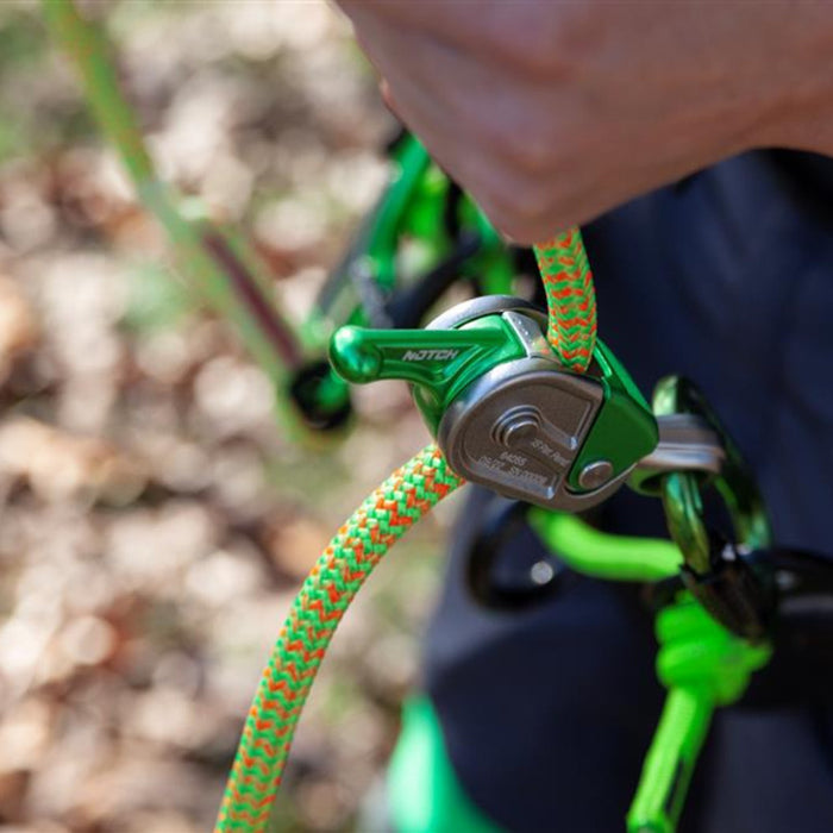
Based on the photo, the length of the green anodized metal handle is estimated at 8 centimetres.
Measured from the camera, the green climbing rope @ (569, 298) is 54 centimetres away.
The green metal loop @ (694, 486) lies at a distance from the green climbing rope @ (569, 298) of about 11 centimetres.
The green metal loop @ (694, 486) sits 63 centimetres from the camera.
